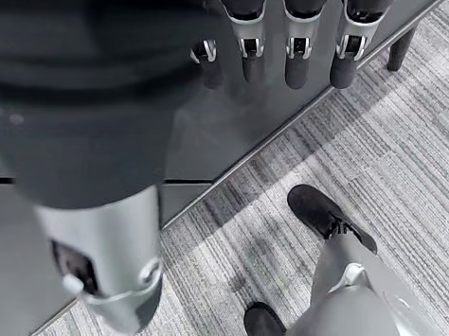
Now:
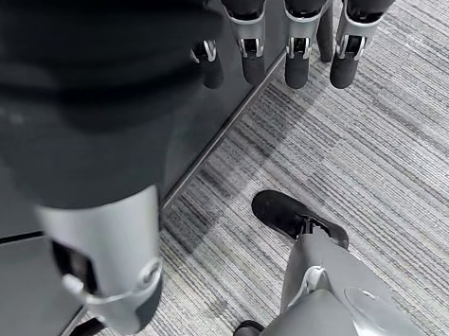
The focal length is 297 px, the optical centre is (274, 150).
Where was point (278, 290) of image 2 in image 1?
[297, 281]
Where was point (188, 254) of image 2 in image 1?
[218, 227]
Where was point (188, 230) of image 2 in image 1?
[223, 205]
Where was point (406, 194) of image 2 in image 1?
[447, 220]
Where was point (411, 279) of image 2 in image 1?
[433, 305]
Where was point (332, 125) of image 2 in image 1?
[385, 135]
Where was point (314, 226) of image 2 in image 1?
[348, 230]
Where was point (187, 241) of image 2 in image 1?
[219, 215]
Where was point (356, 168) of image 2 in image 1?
[400, 182]
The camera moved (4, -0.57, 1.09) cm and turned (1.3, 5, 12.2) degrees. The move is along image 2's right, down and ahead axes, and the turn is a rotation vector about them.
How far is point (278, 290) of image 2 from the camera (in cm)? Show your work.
Match in image 1: (297, 281)
Lens distortion: small
With the camera's turn undone = (297, 281) rotated by (-1.3, -5, -12.2) degrees = (299, 283)
Shift in x = 299 - 278 = 21 px
Pixels from centre = 299 - 274 = 25 px
Depth = (focal length * move right - pixels from centre * move ahead) / shift = (297 * 4 - 25 * 1.09) / 21 = (1188 - 27.25) / 21 = 1160.75 / 21 = 55.3 cm
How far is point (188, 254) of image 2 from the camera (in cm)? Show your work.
Match in image 1: (218, 227)
Lens distortion: small
With the camera's turn undone = (218, 227) rotated by (-1.3, -5, -12.2) degrees = (209, 249)
Shift in x = 209 - 188 = 21 px
Pixels from centre = 209 - 274 = -65 px
Depth = (focal length * move right - pixels from centre * move ahead) / shift = (297 * 4 - (-65) * 1.09) / 21 = (1188 - (-70.85)) / 21 = 1258.85 / 21 = 59.9 cm
